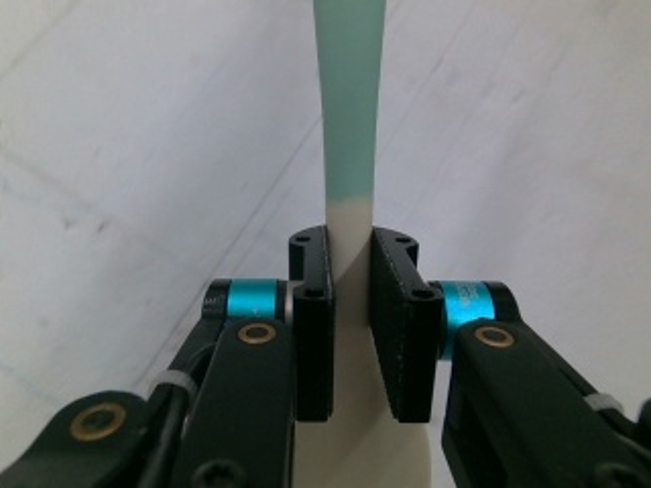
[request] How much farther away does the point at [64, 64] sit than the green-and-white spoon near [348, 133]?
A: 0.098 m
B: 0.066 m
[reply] A
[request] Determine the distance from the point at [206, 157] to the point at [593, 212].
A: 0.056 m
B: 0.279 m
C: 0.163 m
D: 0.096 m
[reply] C
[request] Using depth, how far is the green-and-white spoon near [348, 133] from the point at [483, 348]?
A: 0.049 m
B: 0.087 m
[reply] A
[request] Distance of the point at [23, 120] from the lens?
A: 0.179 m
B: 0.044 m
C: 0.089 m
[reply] A
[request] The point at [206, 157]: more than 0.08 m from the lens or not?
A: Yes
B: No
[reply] A
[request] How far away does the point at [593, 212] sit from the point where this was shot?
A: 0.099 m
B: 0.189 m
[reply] B
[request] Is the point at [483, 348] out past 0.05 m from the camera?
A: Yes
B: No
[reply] A
